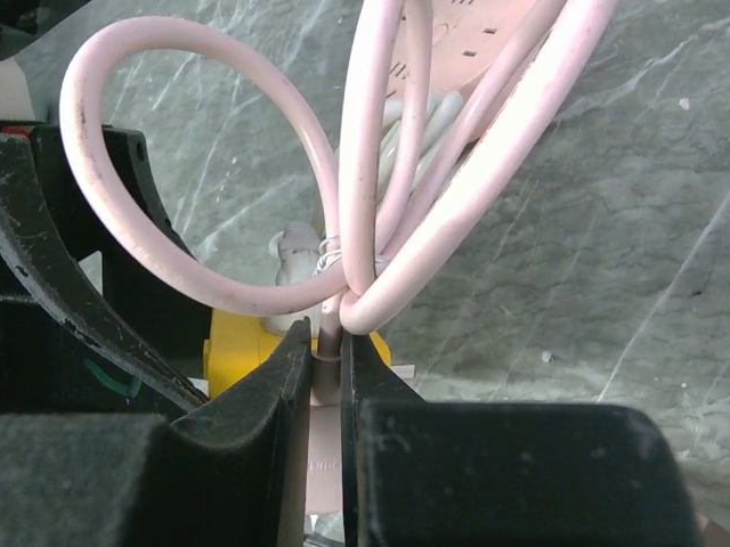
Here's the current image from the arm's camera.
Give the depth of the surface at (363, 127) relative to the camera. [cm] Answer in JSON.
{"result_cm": 10.3}

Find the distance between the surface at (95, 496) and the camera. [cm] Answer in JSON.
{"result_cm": 3.0}

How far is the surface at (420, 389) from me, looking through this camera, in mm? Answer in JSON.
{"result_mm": 267}

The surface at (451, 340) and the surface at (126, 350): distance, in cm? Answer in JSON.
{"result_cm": 17.2}

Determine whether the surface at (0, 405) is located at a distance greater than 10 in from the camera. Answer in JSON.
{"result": false}

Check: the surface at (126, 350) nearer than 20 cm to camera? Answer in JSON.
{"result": true}

